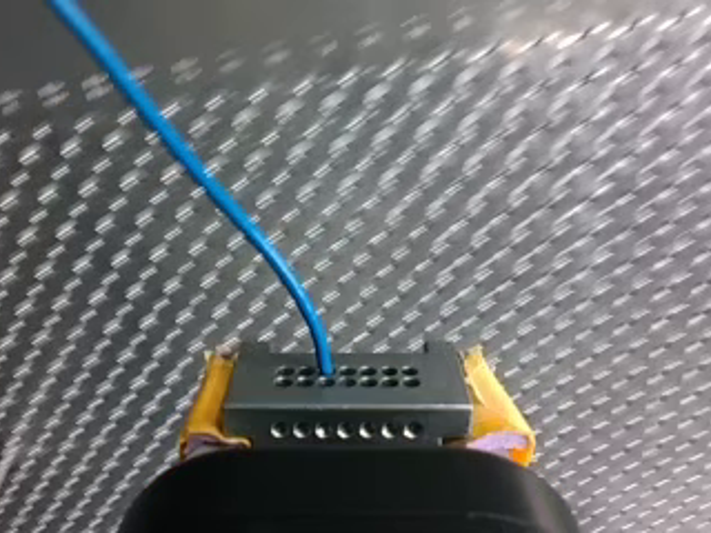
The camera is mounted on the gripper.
Q: I'd like the distance from the camera to the spot at pixel (x=461, y=340).
A: 36.9 cm
Q: I'd like the distance from the camera to the perforated desk seen at (x=614, y=223).
A: 33.5 cm
Q: I'd like the distance from the camera to the black connector seen at (x=349, y=411).
A: 10.6 cm
Q: I'd like the distance from the camera to the spot at pixel (x=498, y=494).
A: 7.9 cm
